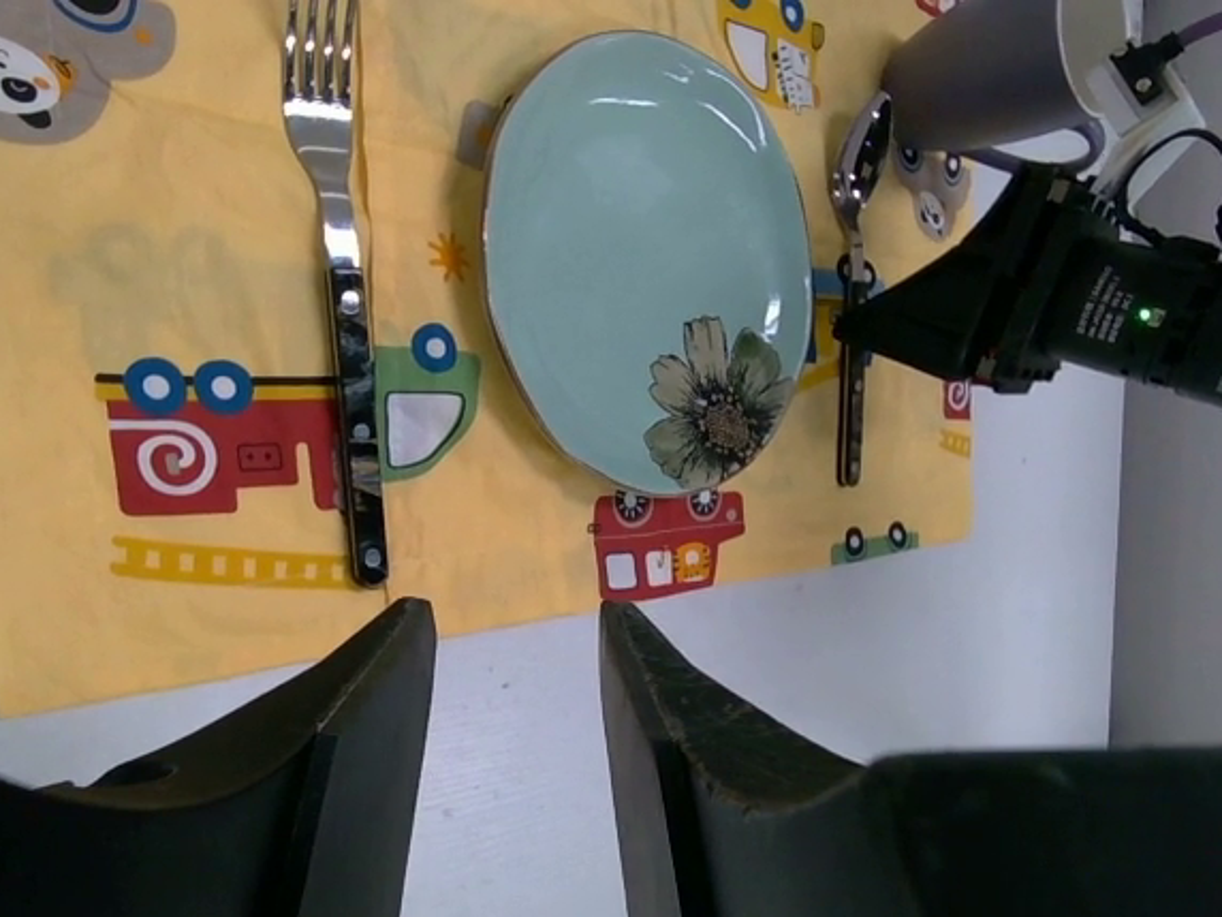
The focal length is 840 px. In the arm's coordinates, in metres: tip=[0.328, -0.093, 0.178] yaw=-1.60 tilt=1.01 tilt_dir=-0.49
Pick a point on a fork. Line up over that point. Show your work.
Fork: at (317, 69)
Spot straight below the gripper: (246, 563)
Gap right in the picture ≈ 0.023 m
Gap up in the picture ≈ 0.171 m
Picture right, in the arm's axes = (cos(yaw), sin(yaw)) = (cos(-1.60), sin(-1.60)) = (-0.029, -1.000)
Picture up, in the arm's axes = (-sin(yaw), cos(yaw)) = (1.000, -0.029)
Move = gap right × picture right + gap up × picture up = 0.023 × (-0.029, -1.000) + 0.171 × (1.000, -0.029) = (0.170, -0.028) m
Goal = tip + move = (0.328, -0.093) + (0.170, -0.028) = (0.498, -0.121) m
Distance to move = √(0.170² + (-0.028)²) = 0.172 m
Lined up before the move (within 0.02 m)? 0.172 ≥ 0.02, so no
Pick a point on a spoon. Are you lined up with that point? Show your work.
Spoon: at (864, 154)
Spot straight below the gripper: (246, 563)
Gap right in the picture ≈ 0.334 m
Gap up in the picture ≈ 0.212 m
Picture right, in the arm's axes = (cos(yaw), sin(yaw)) = (cos(-1.60), sin(-1.60)) = (-0.029, -1.000)
Picture up, in the arm's axes = (-sin(yaw), cos(yaw)) = (1.000, -0.029)
Move = gap right × picture right + gap up × picture up = 0.334 × (-0.029, -1.000) + 0.212 × (1.000, -0.029) = (0.202, -0.340) m
Goal = tip + move = (0.328, -0.093) + (0.202, -0.340) = (0.530, -0.433) m
Distance to move = √(0.202² + (-0.340)²) = 0.395 m
Lined up (within 0.02 m)? 0.395 ≥ 0.02, so no
